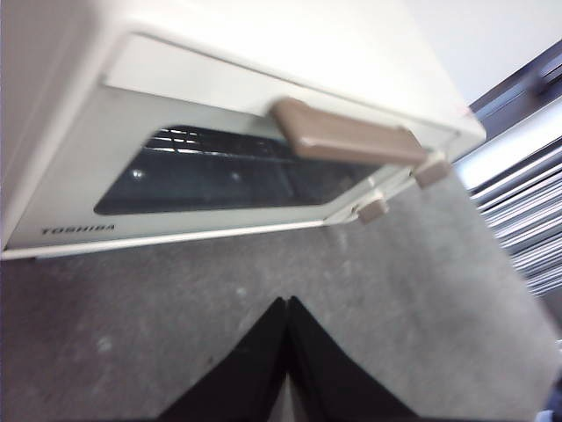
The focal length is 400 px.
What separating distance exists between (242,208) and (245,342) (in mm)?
225

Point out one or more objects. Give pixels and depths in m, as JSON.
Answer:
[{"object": "oven", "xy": [238, 132], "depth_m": 0.202}]

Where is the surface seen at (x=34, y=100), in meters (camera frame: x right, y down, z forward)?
(-0.094, -0.041, 0.148)

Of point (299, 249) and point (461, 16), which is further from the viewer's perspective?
point (461, 16)

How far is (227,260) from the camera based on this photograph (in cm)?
36.9

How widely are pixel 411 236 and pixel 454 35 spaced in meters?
0.670

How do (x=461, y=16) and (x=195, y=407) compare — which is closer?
(x=195, y=407)

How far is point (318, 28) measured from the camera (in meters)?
0.219

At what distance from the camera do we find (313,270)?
1.454 feet

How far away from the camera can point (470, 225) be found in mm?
858

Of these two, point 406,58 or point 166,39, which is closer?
point 166,39

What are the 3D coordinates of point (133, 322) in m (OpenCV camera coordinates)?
(-0.110, 0.079, 0.284)

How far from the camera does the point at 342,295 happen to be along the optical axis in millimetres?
454

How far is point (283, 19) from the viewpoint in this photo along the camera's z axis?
7.58 inches

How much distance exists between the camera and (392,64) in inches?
11.18

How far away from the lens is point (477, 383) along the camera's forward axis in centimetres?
55.0

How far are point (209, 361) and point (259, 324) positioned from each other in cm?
22.9

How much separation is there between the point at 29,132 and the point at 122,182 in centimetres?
5.3
